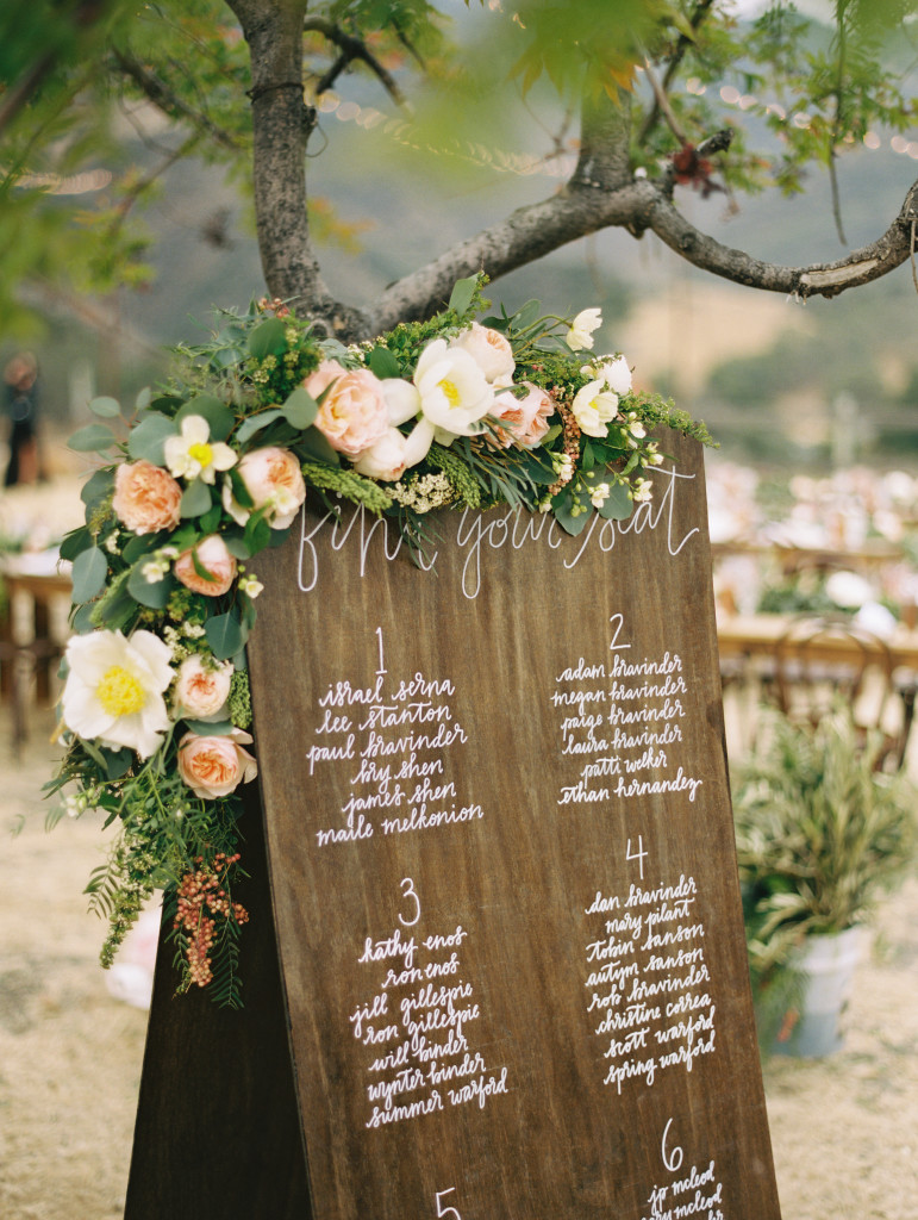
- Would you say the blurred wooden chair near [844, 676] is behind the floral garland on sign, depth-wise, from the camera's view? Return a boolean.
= True
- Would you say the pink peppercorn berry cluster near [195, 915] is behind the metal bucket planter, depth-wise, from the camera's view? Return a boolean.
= False
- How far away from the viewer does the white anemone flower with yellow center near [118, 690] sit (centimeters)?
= 129
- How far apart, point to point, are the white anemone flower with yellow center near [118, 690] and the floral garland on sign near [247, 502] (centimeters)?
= 23
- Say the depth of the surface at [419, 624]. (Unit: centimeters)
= 144
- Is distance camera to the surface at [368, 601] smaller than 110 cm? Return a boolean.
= False
